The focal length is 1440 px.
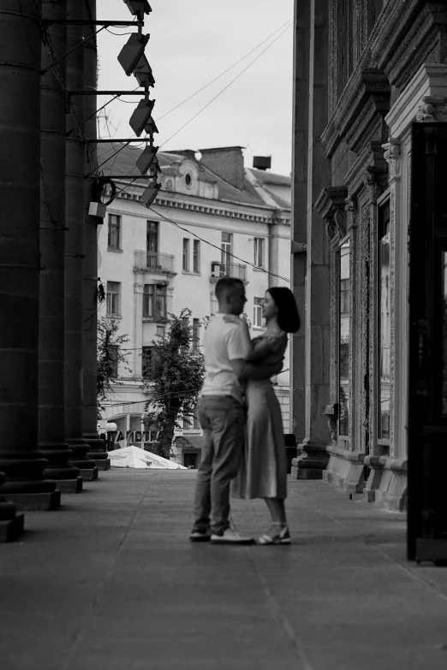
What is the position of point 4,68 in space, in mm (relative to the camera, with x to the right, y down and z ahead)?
(-2068, -2517, 13633)

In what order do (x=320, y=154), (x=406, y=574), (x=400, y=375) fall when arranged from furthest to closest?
1. (x=320, y=154)
2. (x=400, y=375)
3. (x=406, y=574)

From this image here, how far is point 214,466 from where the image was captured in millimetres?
10500

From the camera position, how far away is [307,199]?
84.4 feet

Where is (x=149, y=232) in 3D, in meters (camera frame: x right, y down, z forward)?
(-4.08, -5.66, 79.44)

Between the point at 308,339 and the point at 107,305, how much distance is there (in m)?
53.3

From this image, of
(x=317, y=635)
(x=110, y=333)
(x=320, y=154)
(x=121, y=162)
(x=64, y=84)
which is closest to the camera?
(x=317, y=635)

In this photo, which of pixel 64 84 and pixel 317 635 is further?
pixel 64 84

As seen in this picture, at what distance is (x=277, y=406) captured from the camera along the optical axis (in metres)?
10.8

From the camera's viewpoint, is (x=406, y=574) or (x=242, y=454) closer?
(x=406, y=574)

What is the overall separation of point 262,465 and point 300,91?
1861cm

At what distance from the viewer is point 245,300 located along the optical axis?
11.0m

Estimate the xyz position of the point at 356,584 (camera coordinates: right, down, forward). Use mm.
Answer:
(732, 1375, 7930)

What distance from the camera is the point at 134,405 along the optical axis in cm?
7744

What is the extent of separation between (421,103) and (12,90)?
3.83 metres

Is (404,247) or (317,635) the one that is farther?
(404,247)

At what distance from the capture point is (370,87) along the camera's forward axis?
1650cm

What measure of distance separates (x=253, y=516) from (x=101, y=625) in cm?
723

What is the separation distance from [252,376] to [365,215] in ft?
27.2

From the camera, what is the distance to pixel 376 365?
17.3 metres

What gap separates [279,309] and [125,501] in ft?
20.0

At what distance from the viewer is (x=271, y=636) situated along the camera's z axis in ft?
20.1

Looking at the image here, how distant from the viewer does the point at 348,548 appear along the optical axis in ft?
33.6
